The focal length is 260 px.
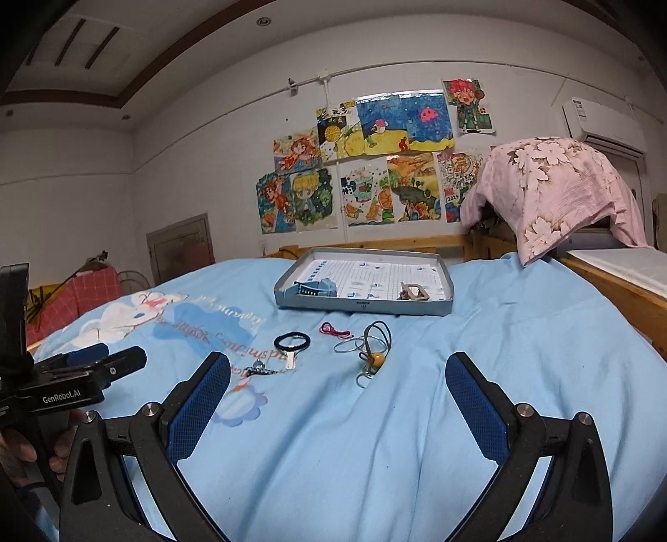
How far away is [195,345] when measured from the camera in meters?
0.353

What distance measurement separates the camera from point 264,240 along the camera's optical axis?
1.594m

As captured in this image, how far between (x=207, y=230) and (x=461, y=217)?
5.500 ft

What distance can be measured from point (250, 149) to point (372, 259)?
51.28 inches

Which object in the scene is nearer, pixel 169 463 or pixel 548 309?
pixel 169 463

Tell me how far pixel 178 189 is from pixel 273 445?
2.184 metres

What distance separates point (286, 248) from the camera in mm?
1480

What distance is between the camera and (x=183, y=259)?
6.161 feet

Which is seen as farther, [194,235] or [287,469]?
[194,235]

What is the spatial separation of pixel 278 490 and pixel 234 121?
1.948 metres

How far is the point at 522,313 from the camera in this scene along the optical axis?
0.934 ft

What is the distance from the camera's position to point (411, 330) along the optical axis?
14.81 inches

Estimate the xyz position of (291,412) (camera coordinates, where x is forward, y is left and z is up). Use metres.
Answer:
(0.209, 0.040, -0.119)

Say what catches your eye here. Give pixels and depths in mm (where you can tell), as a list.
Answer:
- grey tray (362, 306): 463 mm
- ring (262, 369)
- black hair tie (292, 340)
- orange bead (376, 359): 299 mm
- beige clip (412, 291)
- blue bedspread (520, 333): 243 mm

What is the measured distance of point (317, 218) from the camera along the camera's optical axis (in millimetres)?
1452

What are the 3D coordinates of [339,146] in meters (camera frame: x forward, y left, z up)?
(1.306, -0.020, 0.759)

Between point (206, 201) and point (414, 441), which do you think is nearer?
point (414, 441)

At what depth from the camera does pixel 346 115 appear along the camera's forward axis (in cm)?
124.6
